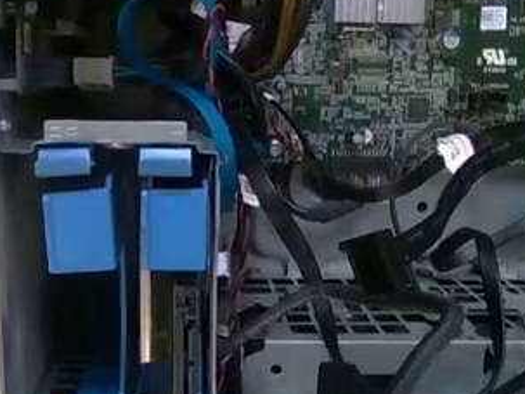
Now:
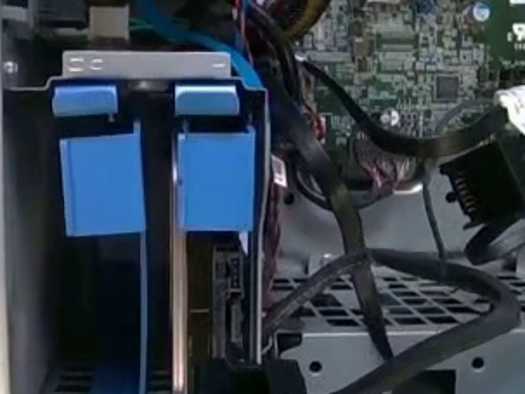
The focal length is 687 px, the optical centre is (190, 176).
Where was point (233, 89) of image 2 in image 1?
[188, 153]
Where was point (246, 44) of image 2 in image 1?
[215, 91]
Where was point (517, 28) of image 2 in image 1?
[486, 53]
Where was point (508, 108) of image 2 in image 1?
[445, 155]
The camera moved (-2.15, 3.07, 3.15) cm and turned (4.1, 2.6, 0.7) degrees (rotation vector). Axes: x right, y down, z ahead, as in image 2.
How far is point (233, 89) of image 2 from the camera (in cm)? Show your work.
In image 1: (188, 153)
Lens distortion: small
Corrected for the turn = (188, 153) rotated by (-4.1, -2.6, -0.7) degrees = (157, 202)
Parallax in y = 202 - 89 = 113 px
Pixels from centre = 202 - 176 = 26 px
Depth = (focal length × move down - pixels from centre × move ahead) / parallax = (687 × 3.07 - 26 × 3.15) / 113 = (2109.09 - 81.9) / 113 = 2027.19 / 113 = 17.9 cm
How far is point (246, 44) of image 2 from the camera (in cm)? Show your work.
In image 1: (215, 91)
Lens distortion: small
Corrected for the turn = (215, 91) rotated by (-4.1, -2.6, -0.7) degrees = (183, 140)
Parallax in y = 140 - 44 = 96 px
Pixels from centre = 140 - 176 = -36 px
Depth = (focal length × move down - pixels from centre × move ahead) / parallax = (687 × 3.07 - (-36) × 3.15) / 96 = (2109.09 - (-113.4)) / 96 = 2222.49 / 96 = 23.2 cm
